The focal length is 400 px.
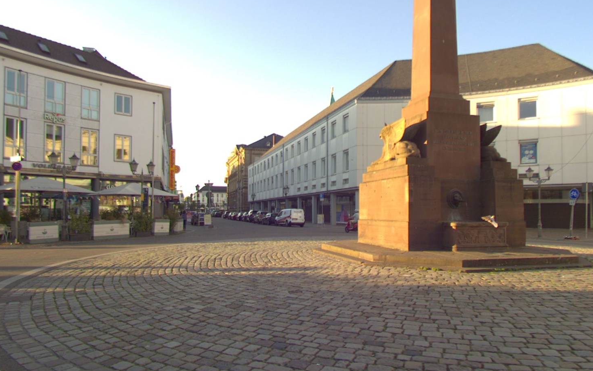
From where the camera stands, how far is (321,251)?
39.3 ft

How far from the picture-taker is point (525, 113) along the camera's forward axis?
39.5 m

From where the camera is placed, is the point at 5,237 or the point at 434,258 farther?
the point at 5,237

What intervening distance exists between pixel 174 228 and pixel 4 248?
31.9 feet

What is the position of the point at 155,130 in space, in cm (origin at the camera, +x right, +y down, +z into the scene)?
(-1136, -425, 3249)

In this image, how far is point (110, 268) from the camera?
408 inches

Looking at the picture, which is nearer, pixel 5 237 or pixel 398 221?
pixel 398 221

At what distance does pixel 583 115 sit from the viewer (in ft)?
105

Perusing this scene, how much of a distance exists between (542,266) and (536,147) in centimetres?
2967

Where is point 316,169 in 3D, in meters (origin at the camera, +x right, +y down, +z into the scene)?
(2.42, -1.83, 47.86)

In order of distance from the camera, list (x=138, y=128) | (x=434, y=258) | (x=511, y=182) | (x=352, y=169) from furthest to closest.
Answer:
(x=352, y=169) > (x=138, y=128) > (x=511, y=182) > (x=434, y=258)

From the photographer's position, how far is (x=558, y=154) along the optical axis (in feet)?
107

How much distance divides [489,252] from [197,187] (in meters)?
37.3

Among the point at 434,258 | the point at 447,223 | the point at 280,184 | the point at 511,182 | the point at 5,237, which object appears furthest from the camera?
the point at 280,184

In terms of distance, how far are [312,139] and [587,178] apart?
28006mm

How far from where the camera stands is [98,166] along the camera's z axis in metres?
29.6

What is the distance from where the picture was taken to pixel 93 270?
10094mm

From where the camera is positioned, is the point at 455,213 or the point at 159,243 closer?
the point at 455,213

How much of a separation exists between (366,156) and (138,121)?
779 inches

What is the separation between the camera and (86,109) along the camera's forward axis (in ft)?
95.7

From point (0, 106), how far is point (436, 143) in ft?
86.2

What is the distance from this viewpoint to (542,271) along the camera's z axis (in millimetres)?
8241

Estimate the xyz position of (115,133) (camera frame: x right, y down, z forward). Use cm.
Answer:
(-1368, -384, 3058)
